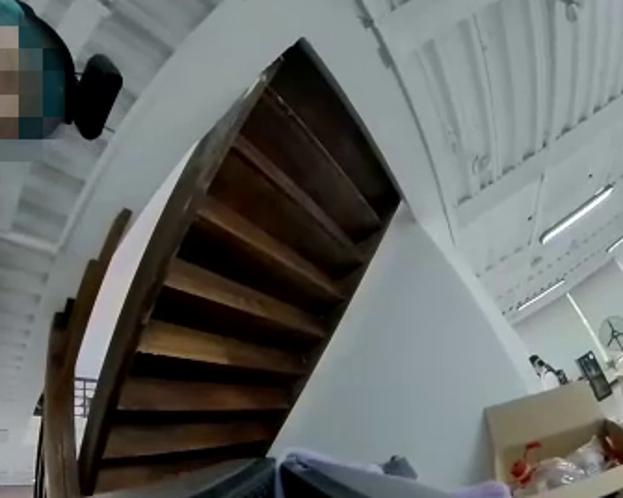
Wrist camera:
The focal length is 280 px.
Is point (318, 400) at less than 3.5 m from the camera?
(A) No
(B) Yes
(B)
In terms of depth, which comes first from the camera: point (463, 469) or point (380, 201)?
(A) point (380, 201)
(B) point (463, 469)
(B)
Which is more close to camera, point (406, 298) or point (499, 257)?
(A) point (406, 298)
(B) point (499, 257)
(A)
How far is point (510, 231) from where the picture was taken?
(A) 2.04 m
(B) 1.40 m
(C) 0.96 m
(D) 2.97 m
(D)
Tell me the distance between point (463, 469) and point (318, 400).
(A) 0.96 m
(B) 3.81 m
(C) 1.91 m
(A)
